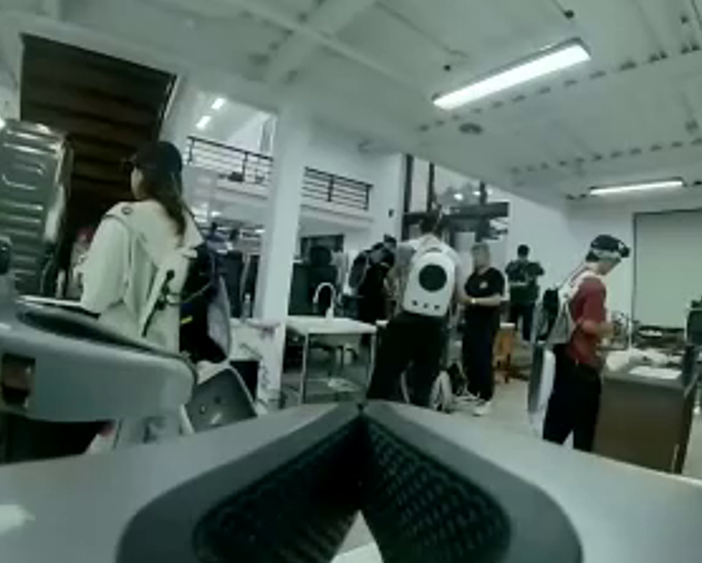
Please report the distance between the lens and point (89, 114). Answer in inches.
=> 110.6 in
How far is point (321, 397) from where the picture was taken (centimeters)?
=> 330.9 cm
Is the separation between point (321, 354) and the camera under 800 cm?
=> yes
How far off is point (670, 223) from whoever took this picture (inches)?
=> 161.4 in
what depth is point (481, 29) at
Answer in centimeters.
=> 200.5 cm
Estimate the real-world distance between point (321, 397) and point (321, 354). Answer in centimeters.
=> 64.8 cm
